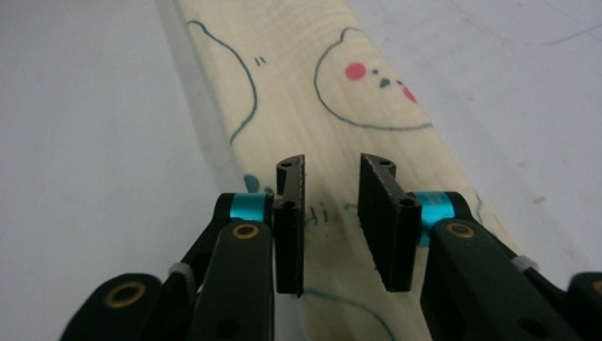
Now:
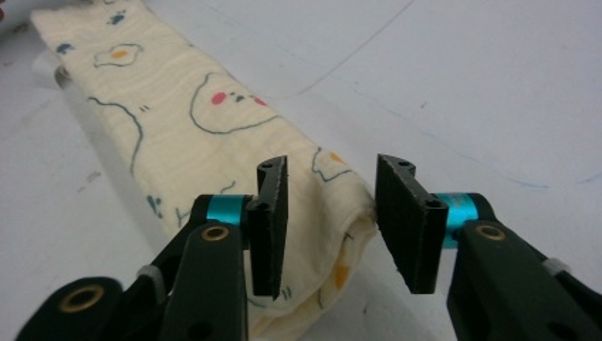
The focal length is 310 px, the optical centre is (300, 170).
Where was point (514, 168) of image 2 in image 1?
out of view
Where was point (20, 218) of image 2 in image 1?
[186, 86]
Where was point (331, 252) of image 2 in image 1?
moved
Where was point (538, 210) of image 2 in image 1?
out of view
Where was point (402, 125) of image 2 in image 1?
out of view
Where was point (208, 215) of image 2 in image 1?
on the gripper
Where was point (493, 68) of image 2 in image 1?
out of view
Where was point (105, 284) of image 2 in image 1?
on the gripper
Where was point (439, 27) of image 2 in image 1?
out of view
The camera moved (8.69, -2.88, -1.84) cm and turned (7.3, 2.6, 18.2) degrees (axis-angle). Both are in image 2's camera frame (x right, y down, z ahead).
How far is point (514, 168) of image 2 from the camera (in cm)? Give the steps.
In image 1: out of view, so can't triangulate
Estimated depth ≈ 12.7 cm
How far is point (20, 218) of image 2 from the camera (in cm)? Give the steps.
In image 1: (186, 86)
Lens distortion: small
Without the rotation = (186, 86) rotated by (-7.3, -2.6, -18.2) degrees = (158, 167)
Parallax in x = 158 − 20 = 138 px
Pixels from centre = 158 − 300 = -142 px
Depth = (focal length × move right − pixels from centre × move ahead) ÷ parallax = (310 × 8.69 − (-142) × (-1.84)) ÷ 138 = (2693.9 − 261.28) ÷ 138 = 2432.62 ÷ 138 = 17.6 cm
